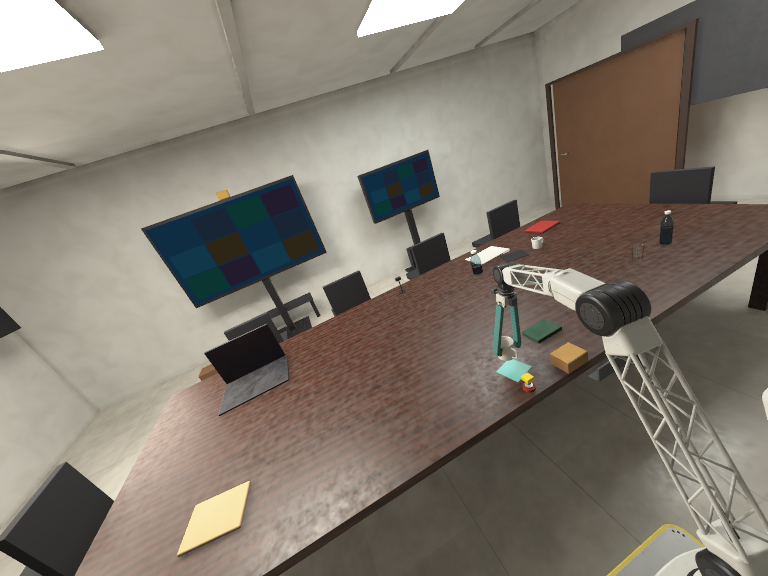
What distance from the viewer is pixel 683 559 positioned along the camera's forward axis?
883 mm

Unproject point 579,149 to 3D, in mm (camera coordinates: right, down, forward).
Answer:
(3210, -2274, 4619)

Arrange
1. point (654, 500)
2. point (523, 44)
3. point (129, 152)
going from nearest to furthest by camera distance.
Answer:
point (654, 500) → point (129, 152) → point (523, 44)

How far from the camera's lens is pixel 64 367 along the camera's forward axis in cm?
402.6

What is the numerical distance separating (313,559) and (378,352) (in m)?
1.275

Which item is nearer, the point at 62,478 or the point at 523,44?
the point at 62,478

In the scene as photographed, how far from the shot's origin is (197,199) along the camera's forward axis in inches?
158.62

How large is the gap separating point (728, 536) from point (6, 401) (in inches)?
233.74

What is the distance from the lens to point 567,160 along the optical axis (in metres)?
4.874

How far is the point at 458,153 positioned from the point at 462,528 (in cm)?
539.1

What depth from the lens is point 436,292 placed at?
2.536 m

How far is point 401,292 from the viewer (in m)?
2.760

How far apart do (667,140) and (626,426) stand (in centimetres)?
393.2

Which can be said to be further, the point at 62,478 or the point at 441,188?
the point at 441,188

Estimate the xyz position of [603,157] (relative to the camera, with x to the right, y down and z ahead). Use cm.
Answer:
(339.7, -202.0, 435.3)

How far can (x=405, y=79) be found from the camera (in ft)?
14.956

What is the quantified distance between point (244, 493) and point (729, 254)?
3.054 meters

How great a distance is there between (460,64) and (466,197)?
7.170 feet

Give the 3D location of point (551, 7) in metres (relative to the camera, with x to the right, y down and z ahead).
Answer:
(2.462, -4.123, 4.134)

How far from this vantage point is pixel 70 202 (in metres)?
3.573

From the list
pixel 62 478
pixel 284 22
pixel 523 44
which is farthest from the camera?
pixel 523 44

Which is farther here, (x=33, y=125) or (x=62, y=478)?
(x=33, y=125)

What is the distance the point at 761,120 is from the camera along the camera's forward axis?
3.300 metres
